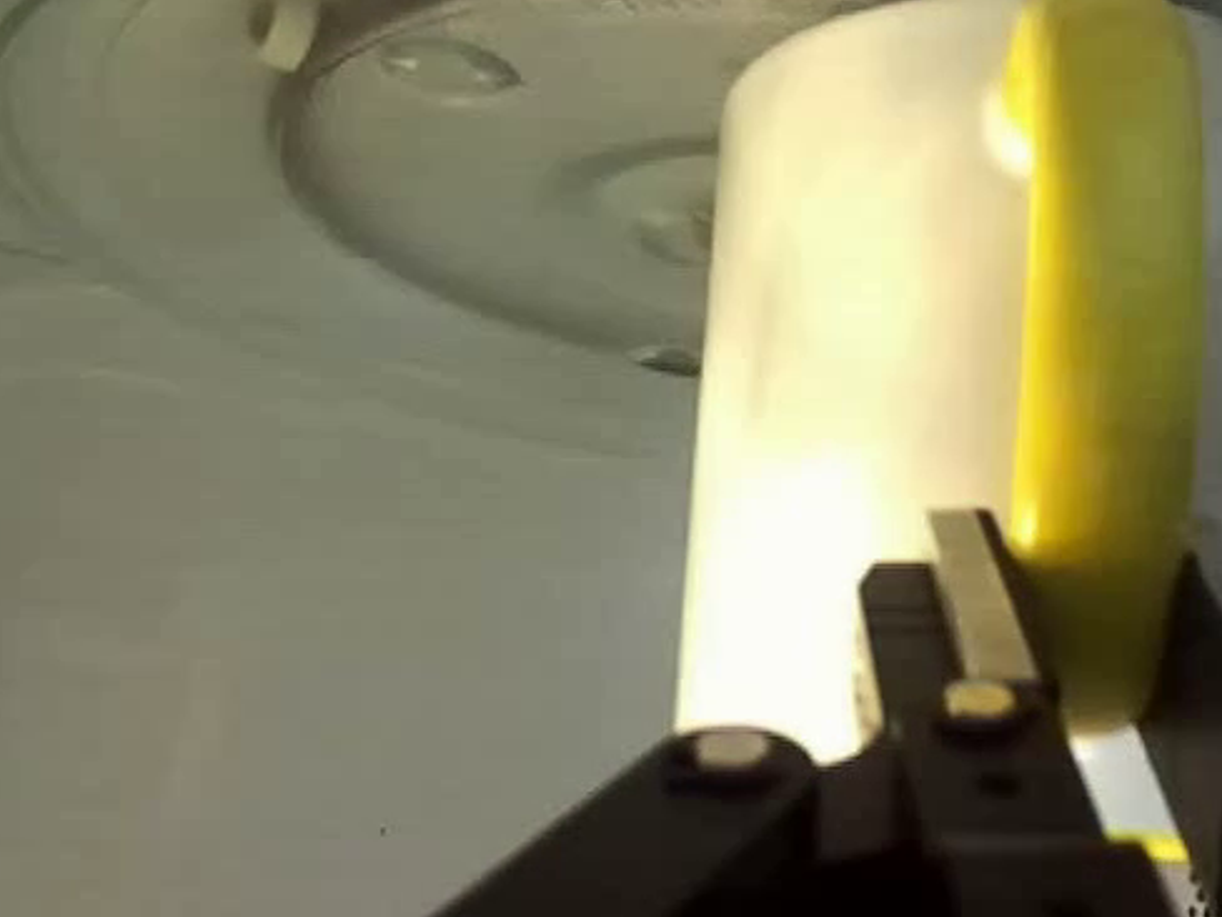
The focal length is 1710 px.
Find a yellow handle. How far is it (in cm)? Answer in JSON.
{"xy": [1100, 51], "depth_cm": 16.3}
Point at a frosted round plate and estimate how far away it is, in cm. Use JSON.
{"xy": [344, 71], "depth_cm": 25.4}
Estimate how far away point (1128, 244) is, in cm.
15.4
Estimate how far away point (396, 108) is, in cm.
26.5
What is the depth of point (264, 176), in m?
0.294
